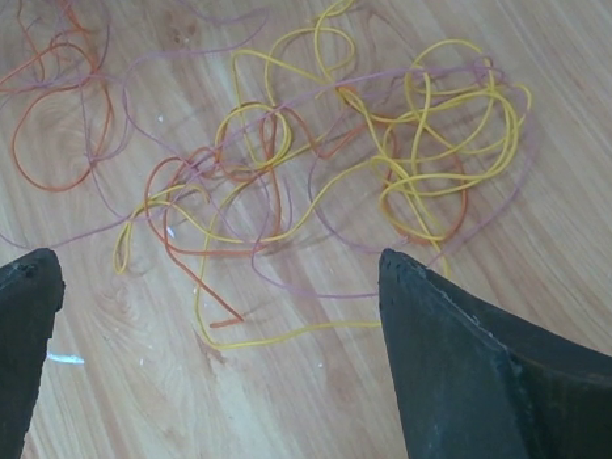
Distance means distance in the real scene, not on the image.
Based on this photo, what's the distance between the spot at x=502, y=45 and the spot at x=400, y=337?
About 22.5 cm.
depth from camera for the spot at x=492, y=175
About 29.8 cm.
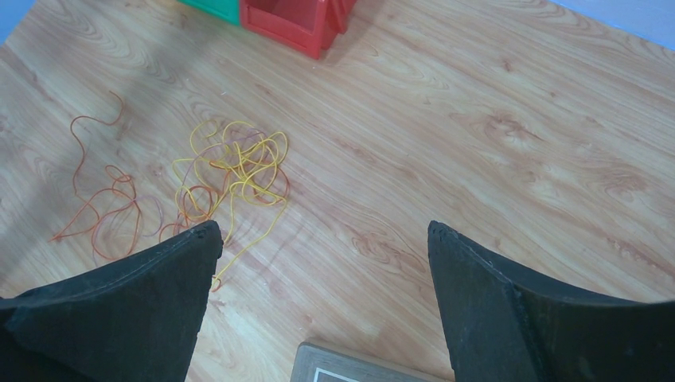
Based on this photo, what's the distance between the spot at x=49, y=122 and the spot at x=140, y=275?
About 58.6 cm.
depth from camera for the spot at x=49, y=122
About 51.5 cm.
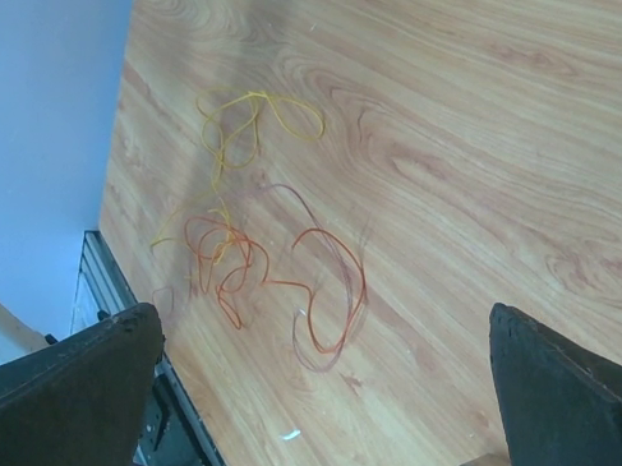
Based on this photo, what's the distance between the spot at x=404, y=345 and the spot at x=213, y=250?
About 27.3 cm.
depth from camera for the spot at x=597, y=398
About 8.0 cm.
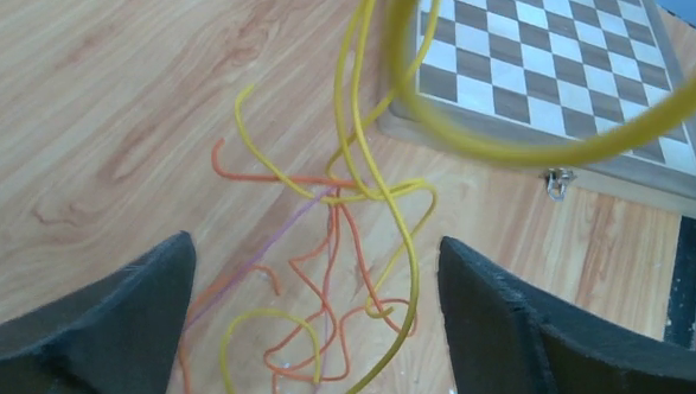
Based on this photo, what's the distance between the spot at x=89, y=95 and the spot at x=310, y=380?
About 22.3 cm.
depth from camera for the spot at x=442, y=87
About 38.7 cm.
